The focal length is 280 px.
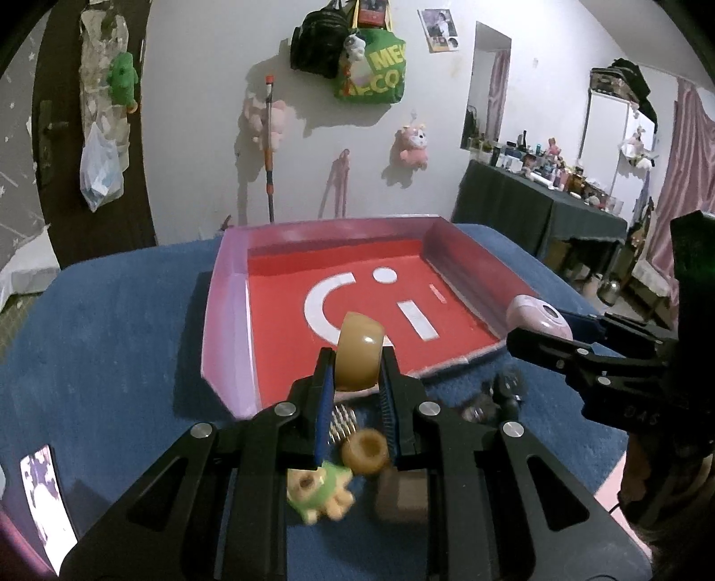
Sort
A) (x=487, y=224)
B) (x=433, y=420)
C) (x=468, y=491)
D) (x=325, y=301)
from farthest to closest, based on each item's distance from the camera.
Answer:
(x=487, y=224) → (x=325, y=301) → (x=433, y=420) → (x=468, y=491)

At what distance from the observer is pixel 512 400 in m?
0.20

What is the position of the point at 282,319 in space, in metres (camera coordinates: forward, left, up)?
(0.294, 0.079, -0.037)

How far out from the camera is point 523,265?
1.503 ft

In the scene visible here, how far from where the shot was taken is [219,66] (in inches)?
33.91

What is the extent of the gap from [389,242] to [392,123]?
117.3 cm

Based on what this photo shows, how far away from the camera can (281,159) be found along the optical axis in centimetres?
123.9

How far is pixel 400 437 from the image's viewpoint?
0.07 metres

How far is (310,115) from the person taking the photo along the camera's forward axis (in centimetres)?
114.6

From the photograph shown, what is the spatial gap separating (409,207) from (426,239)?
124.9cm

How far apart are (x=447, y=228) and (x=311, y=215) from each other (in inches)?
46.05

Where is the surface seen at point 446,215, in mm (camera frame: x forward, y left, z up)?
(1681, -594, 458)

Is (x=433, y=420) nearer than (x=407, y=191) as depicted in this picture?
Yes

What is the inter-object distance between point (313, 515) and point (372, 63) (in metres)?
1.36

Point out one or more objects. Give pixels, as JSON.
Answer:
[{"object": "red tray", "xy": [228, 313]}]

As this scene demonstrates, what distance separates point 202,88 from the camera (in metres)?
0.90

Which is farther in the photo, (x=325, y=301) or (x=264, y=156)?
(x=264, y=156)

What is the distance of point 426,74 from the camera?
111.1cm
